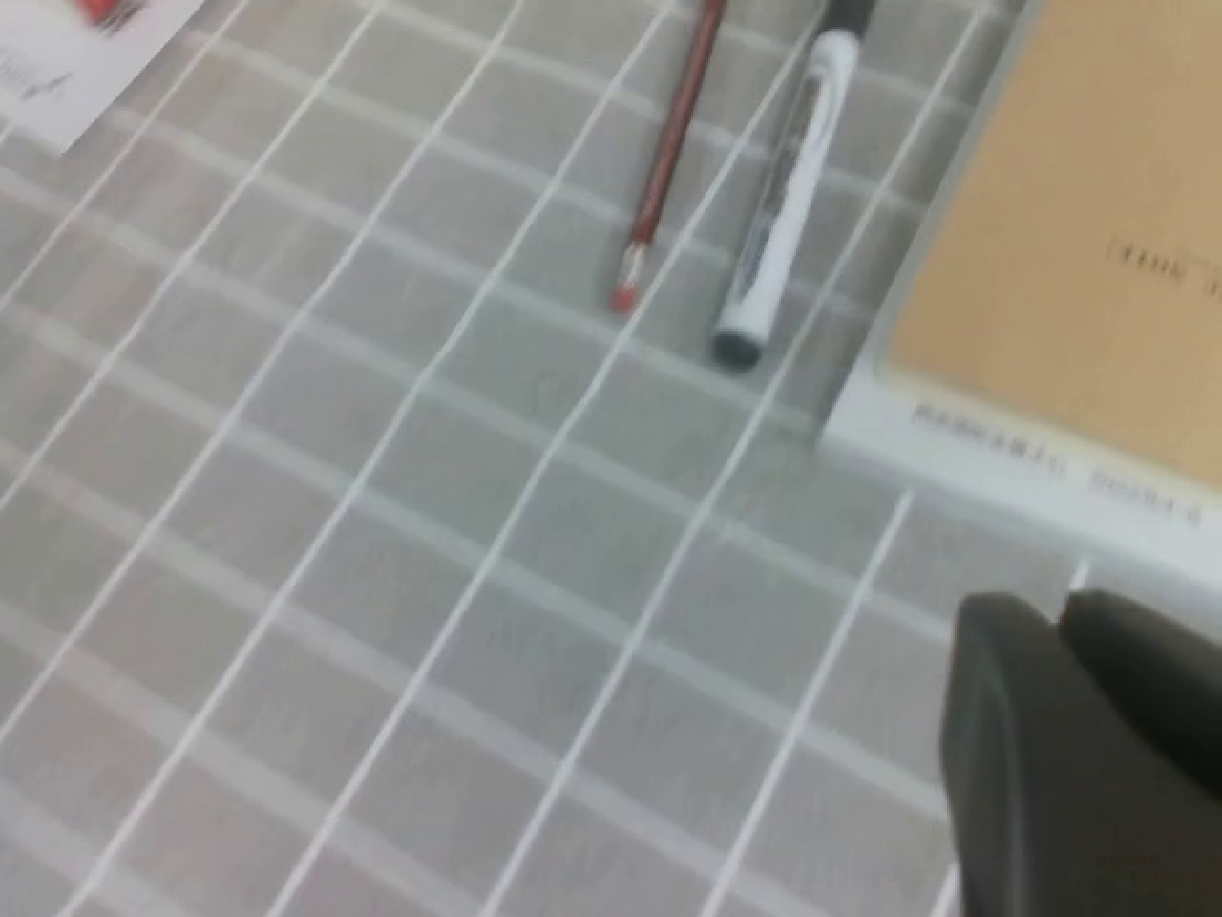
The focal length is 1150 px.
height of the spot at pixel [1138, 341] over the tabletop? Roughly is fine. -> About 1 inch.
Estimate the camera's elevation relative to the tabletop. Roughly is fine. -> About 12 inches.
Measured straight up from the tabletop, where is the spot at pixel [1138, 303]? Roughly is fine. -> About 1 inch.
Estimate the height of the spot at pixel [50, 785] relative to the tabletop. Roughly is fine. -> About 0 inches.
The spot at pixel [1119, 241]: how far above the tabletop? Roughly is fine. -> About 1 inch.
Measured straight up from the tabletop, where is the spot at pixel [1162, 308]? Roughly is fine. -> About 1 inch.
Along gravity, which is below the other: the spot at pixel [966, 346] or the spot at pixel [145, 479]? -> The spot at pixel [145, 479].
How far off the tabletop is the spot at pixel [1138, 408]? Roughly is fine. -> About 1 inch.
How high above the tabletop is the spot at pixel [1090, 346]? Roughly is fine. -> About 1 inch.
